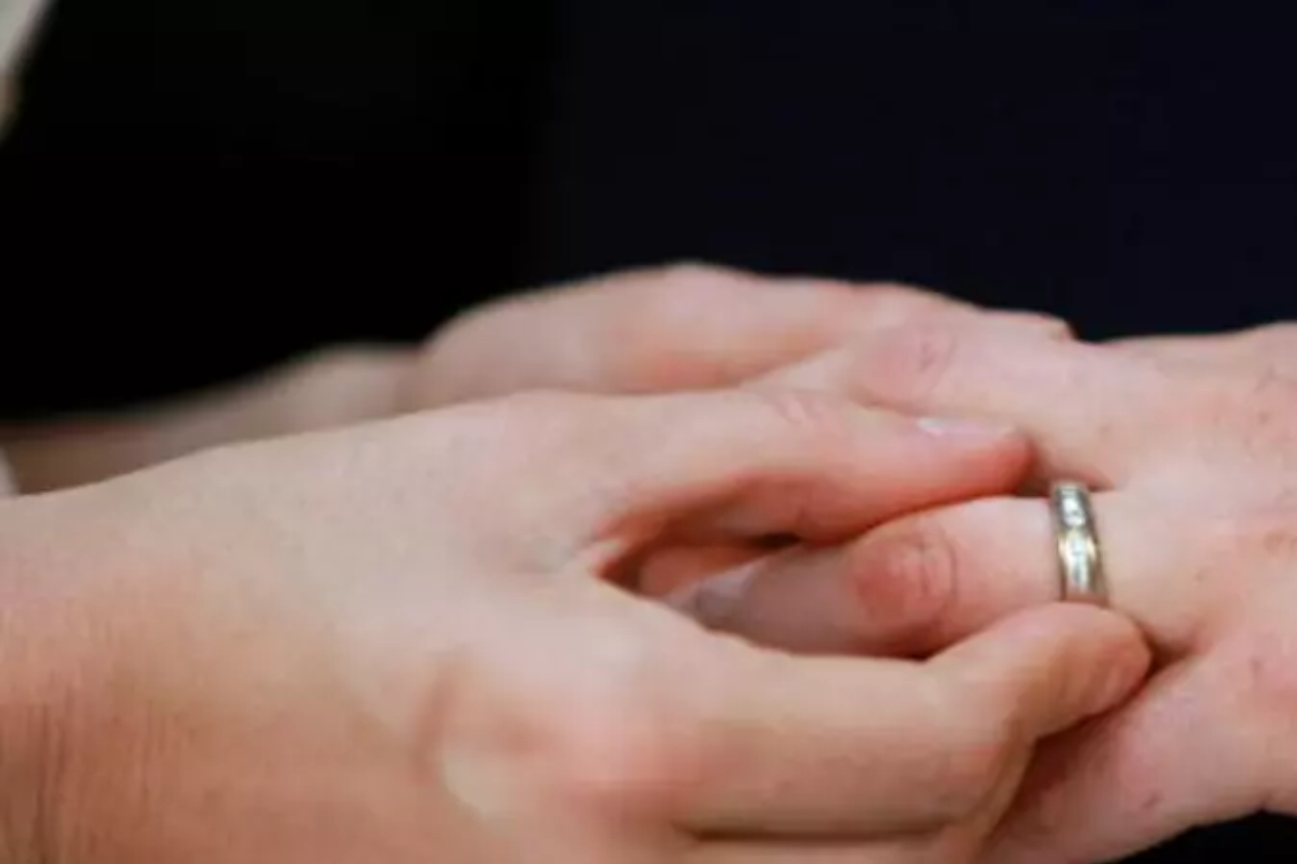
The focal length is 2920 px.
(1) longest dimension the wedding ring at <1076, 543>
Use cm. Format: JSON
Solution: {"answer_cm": 1.9}
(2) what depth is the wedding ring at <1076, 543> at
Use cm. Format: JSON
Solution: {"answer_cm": 44.1}
